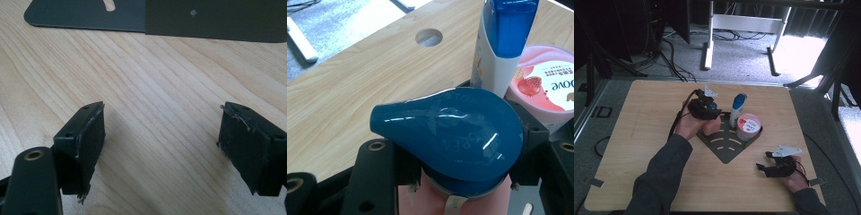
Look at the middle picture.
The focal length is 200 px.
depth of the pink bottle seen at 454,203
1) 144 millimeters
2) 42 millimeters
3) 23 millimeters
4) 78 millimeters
4)

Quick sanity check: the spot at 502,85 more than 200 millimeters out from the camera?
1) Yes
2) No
2)

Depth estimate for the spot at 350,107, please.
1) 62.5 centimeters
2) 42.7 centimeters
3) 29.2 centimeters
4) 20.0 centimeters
3)

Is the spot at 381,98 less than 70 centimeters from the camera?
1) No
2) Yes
2)

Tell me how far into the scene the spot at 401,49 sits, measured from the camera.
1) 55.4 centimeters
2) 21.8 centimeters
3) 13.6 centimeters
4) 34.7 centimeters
4)

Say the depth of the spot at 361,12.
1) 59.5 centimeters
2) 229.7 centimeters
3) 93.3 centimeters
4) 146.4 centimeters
4)

